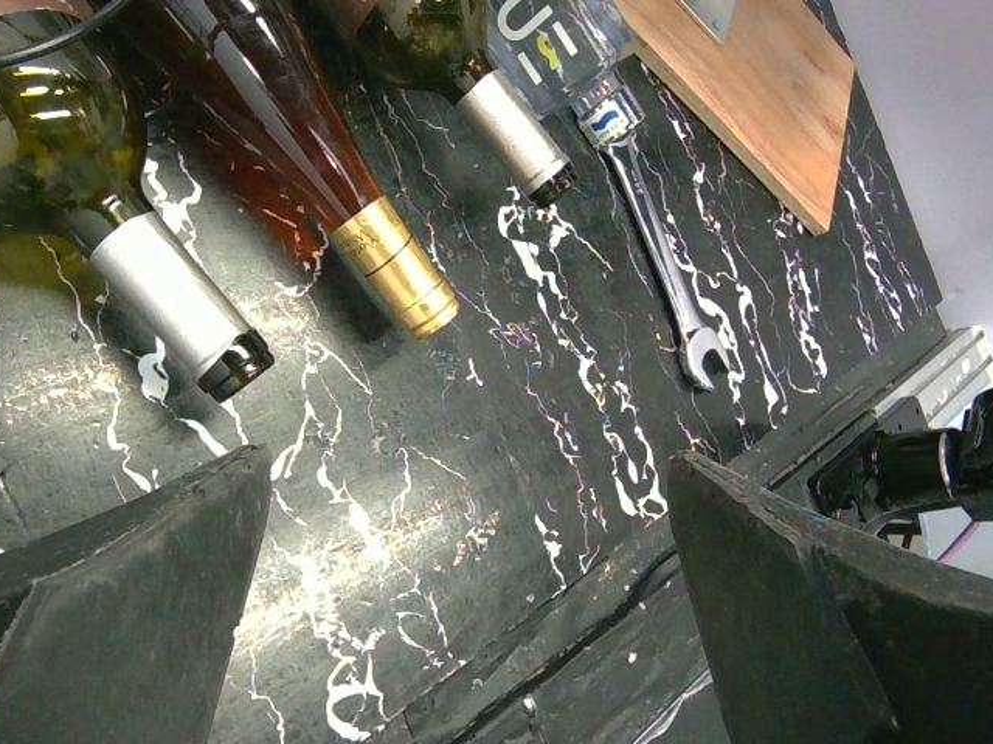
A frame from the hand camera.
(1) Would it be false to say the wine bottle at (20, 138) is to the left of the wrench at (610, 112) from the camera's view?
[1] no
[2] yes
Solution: [1] no
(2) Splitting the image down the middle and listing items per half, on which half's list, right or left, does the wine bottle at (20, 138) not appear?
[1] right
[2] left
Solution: [1] right
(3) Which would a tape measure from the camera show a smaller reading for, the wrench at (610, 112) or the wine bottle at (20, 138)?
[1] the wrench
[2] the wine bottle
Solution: [2] the wine bottle
